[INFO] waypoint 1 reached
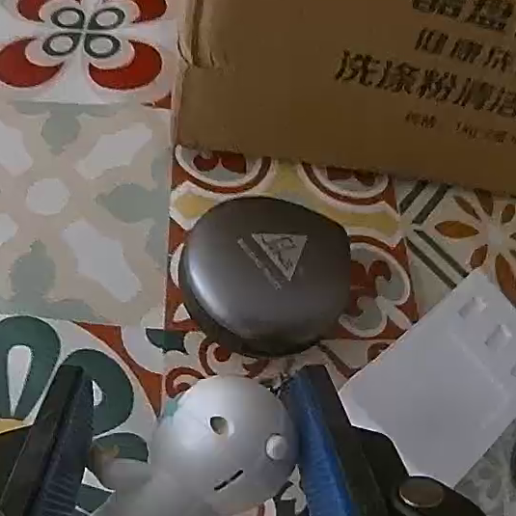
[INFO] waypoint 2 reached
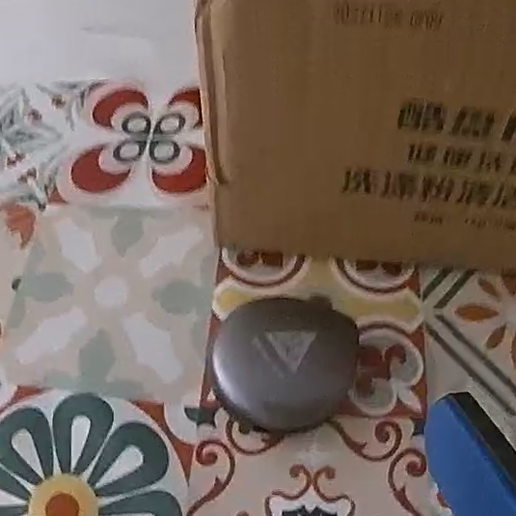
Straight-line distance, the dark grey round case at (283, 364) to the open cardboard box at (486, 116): 112 millimeters.
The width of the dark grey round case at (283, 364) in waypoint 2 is 55 millimeters.
